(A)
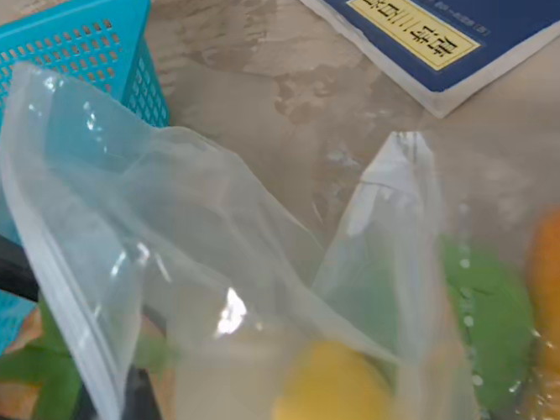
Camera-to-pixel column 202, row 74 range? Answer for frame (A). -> 18.8 in
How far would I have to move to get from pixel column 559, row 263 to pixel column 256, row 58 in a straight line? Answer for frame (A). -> 10.1 in
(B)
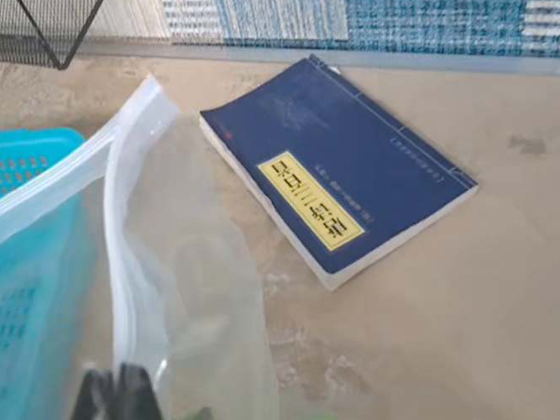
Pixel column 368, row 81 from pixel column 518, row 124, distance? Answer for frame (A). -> 3.6 in
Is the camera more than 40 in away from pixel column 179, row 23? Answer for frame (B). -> no
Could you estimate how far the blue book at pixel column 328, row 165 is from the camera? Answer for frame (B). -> 19.2 in
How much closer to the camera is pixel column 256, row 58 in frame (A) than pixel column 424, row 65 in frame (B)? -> 3.7 in
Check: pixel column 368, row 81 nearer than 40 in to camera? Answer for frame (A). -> yes
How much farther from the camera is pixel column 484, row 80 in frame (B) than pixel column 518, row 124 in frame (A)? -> 6.4 in
